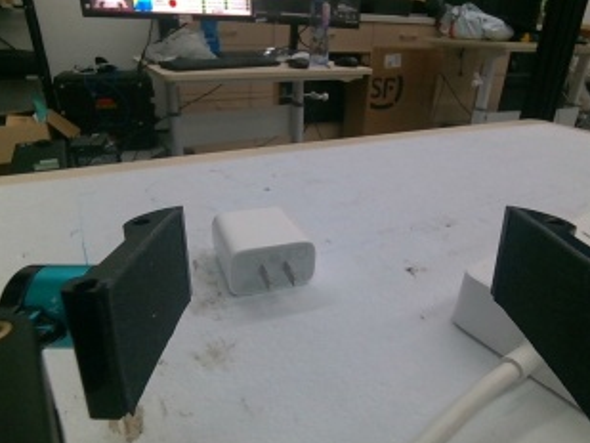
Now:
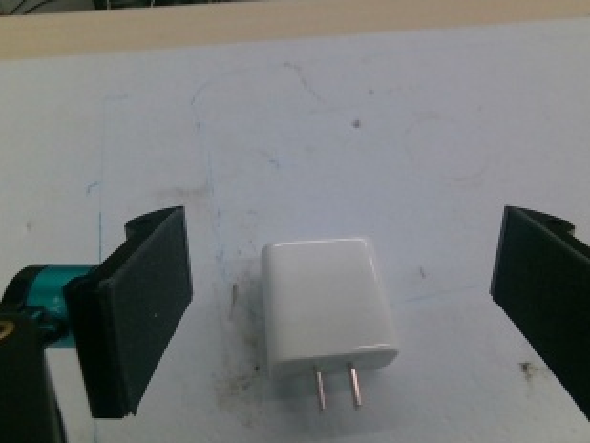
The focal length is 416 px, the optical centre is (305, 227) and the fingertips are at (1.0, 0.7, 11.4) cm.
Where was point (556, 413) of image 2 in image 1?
[435, 286]
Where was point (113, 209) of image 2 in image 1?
[94, 239]
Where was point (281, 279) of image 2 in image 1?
[229, 225]
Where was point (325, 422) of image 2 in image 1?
[275, 310]
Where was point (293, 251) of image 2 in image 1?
[233, 215]
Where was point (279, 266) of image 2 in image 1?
[225, 221]
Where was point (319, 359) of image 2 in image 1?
[263, 253]
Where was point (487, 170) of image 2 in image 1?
[361, 198]
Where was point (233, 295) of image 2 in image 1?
[194, 265]
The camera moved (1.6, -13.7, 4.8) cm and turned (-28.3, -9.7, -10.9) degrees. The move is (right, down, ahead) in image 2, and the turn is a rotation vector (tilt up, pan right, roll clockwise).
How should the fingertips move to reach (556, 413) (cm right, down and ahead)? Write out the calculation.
Match in image 1: (435, 286)
Lens distortion: small
Without the rotation = (435, 286) rotated by (28.3, 9.7, 10.9) degrees = (531, 106)
Disparity in y = 106 − 413 = -307 px
Pixels from centre = 106 − 227 = -121 px
Depth = (focal length × move down − pixels from centre × move ahead) ÷ disparity = (416 × (-13.7) − (-121) × 4.8) ÷ (-307) = (-5699.2 − (-580.8)) ÷ (-307) = -5118.4 ÷ (-307) = 16.7 cm
Right of the camera ≈ 10.2 cm
Down from the camera ≈ 7.6 cm
Offset = (right, down, depth) − fingertips = (10.2, 7.6, 16.7) − (1.0, 0.7, 11.4) = (9.2, 6.9, 5.3) cm
Between the fingers? no
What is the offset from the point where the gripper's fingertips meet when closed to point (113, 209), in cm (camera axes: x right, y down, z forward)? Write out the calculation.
Match in image 1: (94, 239)
Lens distortion: small
Without the rotation = (94, 239) rotated by (28.3, 9.7, 10.9) degrees = (177, -12)
Disparity in y = -12 − 209 = -221 px
Pixels from centre = -12 − 227 = -239 px
Depth = (focal length × move down − pixels from centre × move ahead) ÷ disparity = (416 × (-13.7) − (-239) × 4.8) ÷ (-221) = (-5699.2 − (-1147.2)) ÷ (-221) = -4552 ÷ (-221) = 20.6 cm
Right of the camera = (x − centre x) × depth ÷ focal length = (113 − 305) × 20.6 ÷ 416 = -9.5 cm
Down from the camera = (y − centre y) × depth ÷ focal length = (209 − 227) × 20.6 ÷ 416 = -0.9 cm
Offset = (right, down, depth) − fingertips = (-9.5, -0.9, 20.6) − (1.0, 0.7, 11.4) = (-10.5, -1.6, 9.2) cm
Between the fingers? no
